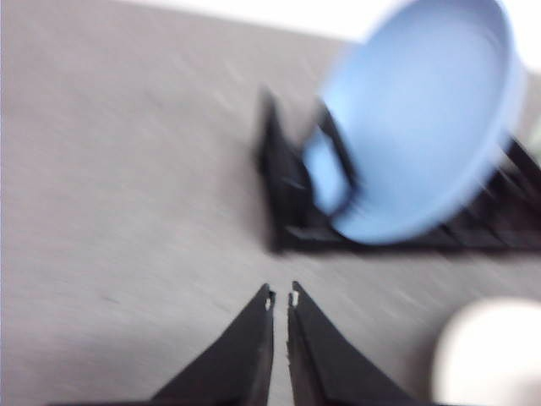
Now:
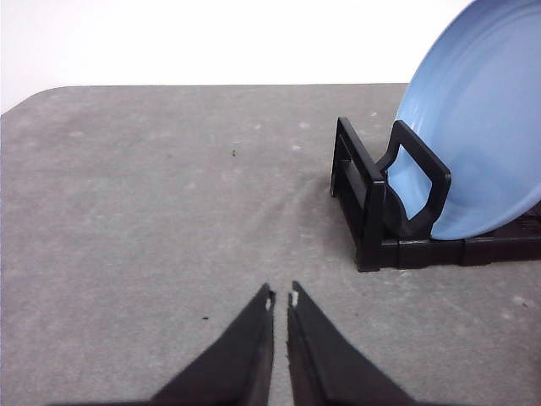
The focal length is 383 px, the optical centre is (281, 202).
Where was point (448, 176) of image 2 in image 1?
[363, 184]
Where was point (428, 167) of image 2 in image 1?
[345, 168]
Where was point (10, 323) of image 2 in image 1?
out of view
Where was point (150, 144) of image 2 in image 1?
[63, 78]
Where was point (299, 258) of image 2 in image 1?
[214, 238]
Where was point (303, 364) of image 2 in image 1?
on the gripper
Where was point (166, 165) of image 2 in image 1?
[80, 110]
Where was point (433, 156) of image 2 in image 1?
[351, 159]
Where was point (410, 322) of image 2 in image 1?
hidden
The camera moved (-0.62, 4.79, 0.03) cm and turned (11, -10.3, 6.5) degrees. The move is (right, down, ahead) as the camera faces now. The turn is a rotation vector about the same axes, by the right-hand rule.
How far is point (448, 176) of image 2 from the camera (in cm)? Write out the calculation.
Match in image 1: (363, 184)
Lens distortion: small
Corrected for the turn = (363, 184) rotated by (-11, 10.3, -6.5) degrees = (441, 245)
Disparity in y = 245 − 176 = 69 px
Pixels from centre = 245 − 202 = 43 px
Depth = (focal length × move down − pixels from centre × move ahead) / disparity = (383 × 4.79 − 43 × 0.03) / 69 = (1834.57 − 1.29) / 69 = 1833.28 / 69 = 26.6 cm
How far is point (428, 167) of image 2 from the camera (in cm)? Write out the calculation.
Match in image 1: (345, 168)
Lens distortion: small
Corrected for the turn = (345, 168) rotated by (-11, 10.3, -6.5) degrees = (419, 230)
Disparity in y = 230 − 167 = 63 px
Pixels from centre = 230 − 202 = 28 px
Depth = (focal length × move down − pixels from centre × move ahead) / disparity = (383 × 4.79 − 28 × 0.03) / 63 = (1834.57 − 0.84) / 63 = 1833.73 / 63 = 29.1 cm
